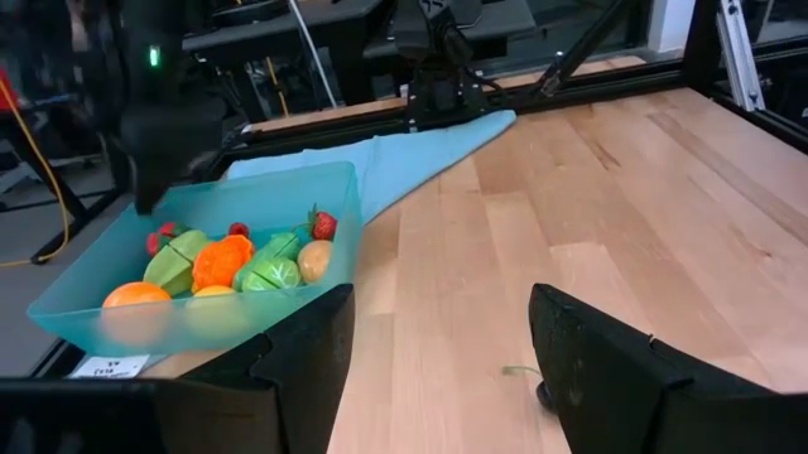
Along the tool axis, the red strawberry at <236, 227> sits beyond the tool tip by 33.1 cm.
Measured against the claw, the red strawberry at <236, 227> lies left.
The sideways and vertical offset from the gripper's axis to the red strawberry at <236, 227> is 20.2 cm left and 9.6 cm down.
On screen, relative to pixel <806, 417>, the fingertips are higher.
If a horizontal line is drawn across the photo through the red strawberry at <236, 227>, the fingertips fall below it.
